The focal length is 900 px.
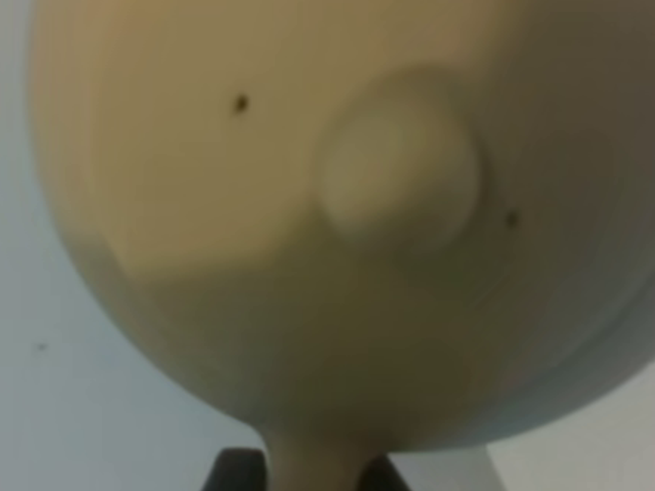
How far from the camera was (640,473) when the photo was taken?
11.41 inches

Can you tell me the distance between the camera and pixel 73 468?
0.848ft

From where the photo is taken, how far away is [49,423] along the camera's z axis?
25.3cm

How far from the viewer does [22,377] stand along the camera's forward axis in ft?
0.81

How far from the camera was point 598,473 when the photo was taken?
0.30 m

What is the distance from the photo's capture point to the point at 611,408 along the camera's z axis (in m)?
0.28

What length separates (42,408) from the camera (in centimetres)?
25.2

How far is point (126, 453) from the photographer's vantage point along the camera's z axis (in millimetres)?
261

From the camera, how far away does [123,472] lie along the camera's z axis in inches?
10.31
